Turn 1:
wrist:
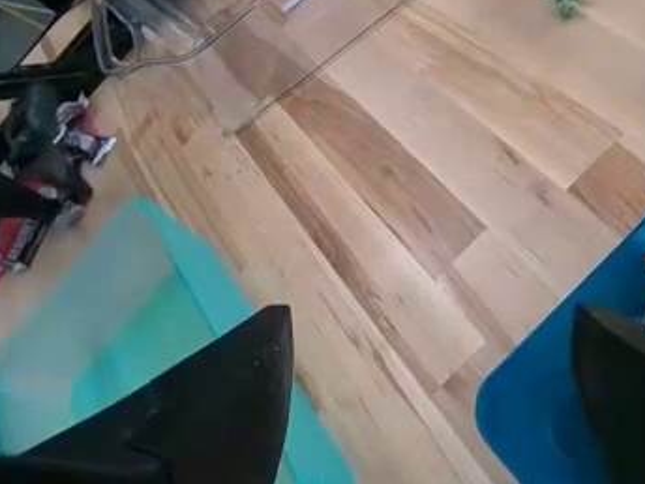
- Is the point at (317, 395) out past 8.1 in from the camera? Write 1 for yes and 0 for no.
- 1
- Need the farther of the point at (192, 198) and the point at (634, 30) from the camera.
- The point at (192, 198)
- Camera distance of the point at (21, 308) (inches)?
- 23.3 in
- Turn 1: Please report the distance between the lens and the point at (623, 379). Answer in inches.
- 3.3 in
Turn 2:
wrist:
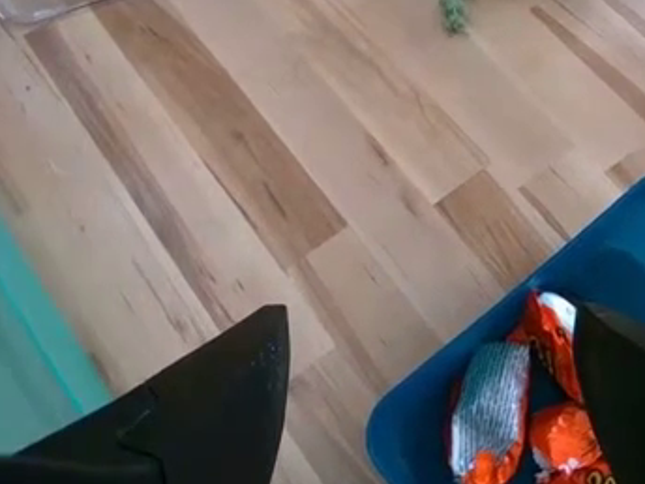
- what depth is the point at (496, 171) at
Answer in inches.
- 13.3 in
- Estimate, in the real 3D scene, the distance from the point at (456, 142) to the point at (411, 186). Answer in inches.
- 1.5 in
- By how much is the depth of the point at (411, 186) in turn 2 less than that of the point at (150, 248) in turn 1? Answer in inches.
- 4.9 in
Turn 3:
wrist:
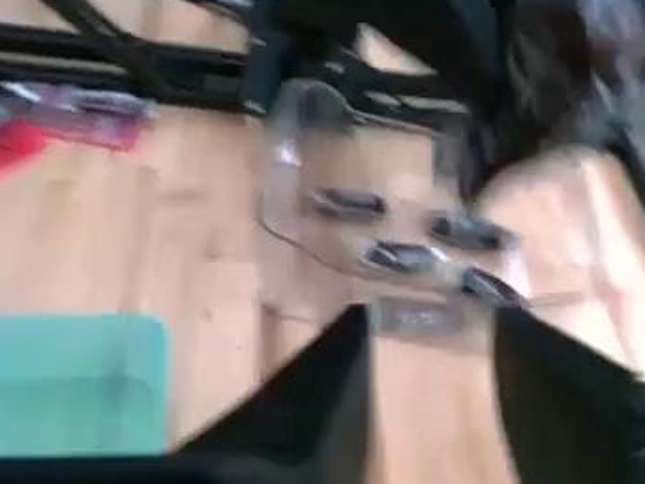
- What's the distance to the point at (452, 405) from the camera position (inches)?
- 17.9 in
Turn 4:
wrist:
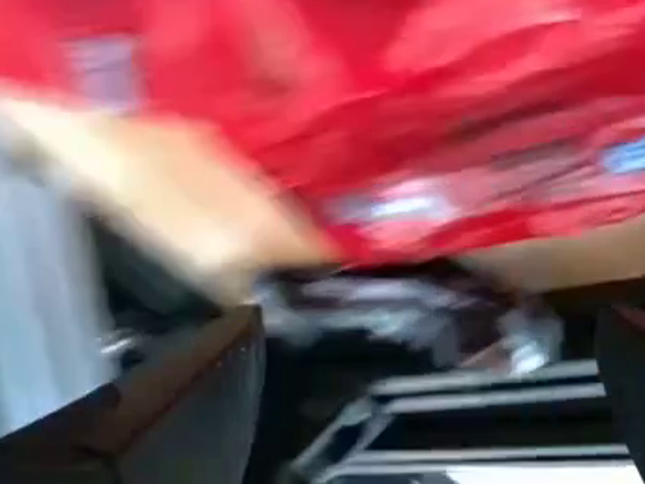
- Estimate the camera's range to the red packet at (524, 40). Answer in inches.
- 3.5 in
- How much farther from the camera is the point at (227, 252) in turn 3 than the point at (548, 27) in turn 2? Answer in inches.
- 5.6 in
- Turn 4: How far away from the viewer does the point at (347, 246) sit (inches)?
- 5.8 in
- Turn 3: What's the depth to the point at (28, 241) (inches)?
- 19.2 in
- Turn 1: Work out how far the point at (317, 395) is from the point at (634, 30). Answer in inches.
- 11.2 in
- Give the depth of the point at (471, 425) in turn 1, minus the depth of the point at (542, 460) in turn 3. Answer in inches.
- 9.1 in
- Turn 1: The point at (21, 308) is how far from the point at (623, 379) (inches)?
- 23.6 in
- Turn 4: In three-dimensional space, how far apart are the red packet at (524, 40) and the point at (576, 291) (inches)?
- 3.1 in
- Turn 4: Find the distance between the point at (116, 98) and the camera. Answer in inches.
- 4.5 in
